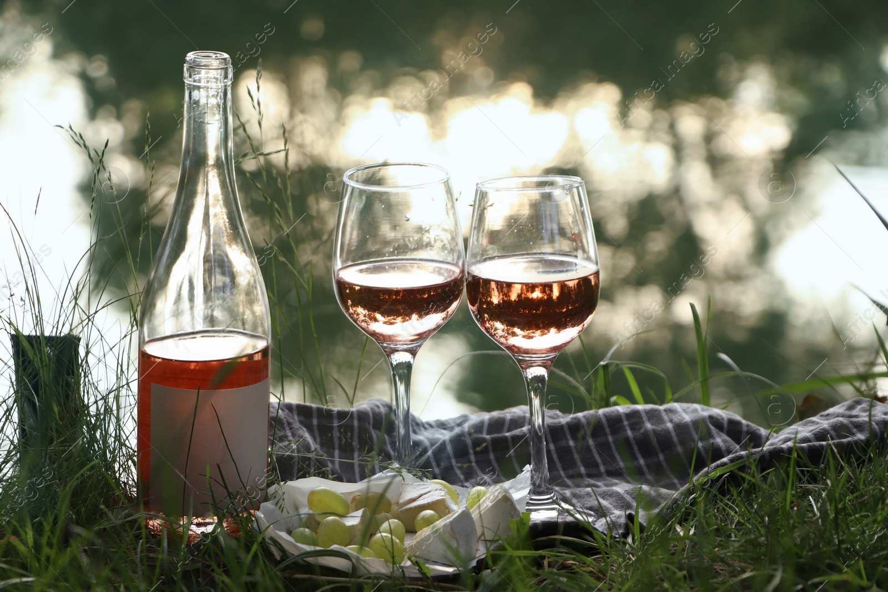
The wine glass near [533, 289] measures 80 millimetres across.
Physically, the clear glass wine bottle near [205, 332] is about 304 millimetres in length.
As far as I can tell, the wine glass stem near [538, 435] is 815 millimetres from the camera.
Measured across, the clear glass wine bottle near [205, 332] comes to 80 millimetres.
Looking at the cheese wedge near [448, 540] and the clear glass wine bottle near [205, 332], the camera sits closer to the cheese wedge.
At its longest, the wine glass near [533, 289] measures roughly 210 millimetres.
